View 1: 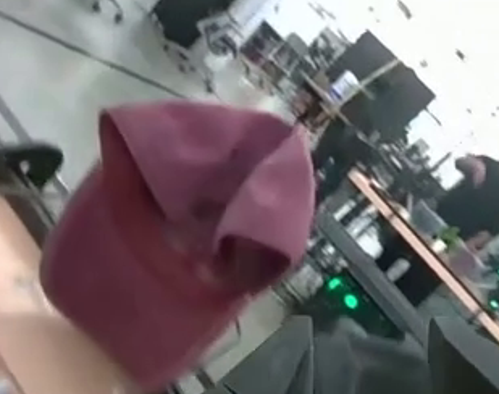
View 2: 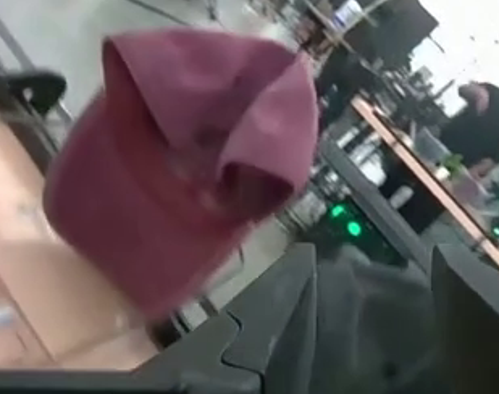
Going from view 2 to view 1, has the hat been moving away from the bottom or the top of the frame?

the top

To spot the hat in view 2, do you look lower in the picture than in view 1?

no

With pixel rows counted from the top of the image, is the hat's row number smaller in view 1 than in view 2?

no

